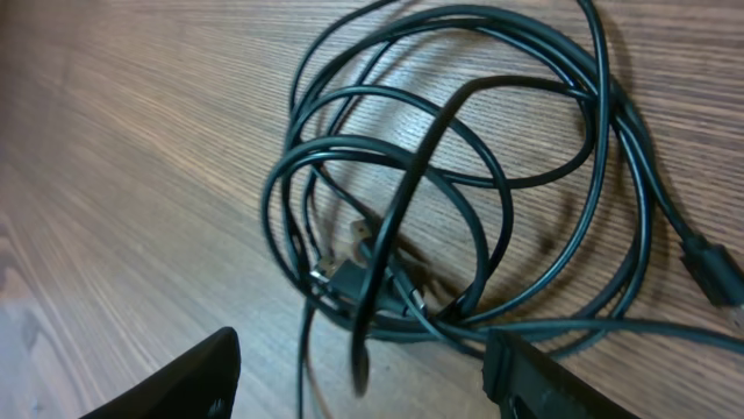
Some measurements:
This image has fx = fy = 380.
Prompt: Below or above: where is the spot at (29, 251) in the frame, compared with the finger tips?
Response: above

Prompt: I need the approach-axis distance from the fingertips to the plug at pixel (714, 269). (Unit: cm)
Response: 1.6 centimeters

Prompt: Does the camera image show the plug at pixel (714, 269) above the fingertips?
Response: yes

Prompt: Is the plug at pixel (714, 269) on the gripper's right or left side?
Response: right

